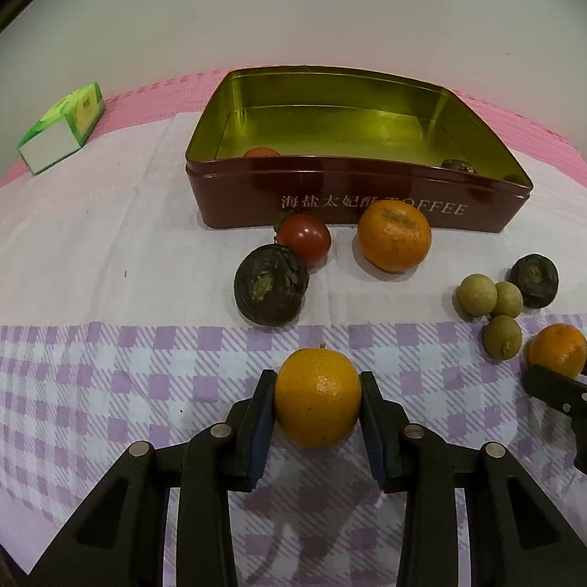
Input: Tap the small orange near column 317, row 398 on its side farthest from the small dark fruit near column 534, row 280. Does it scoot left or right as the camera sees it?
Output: right
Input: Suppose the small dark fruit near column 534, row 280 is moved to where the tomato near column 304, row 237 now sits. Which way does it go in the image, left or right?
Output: left
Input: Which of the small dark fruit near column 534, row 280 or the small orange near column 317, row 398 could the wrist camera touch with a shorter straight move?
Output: the small orange
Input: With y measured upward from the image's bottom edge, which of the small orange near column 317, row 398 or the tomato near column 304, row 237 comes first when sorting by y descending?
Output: the tomato
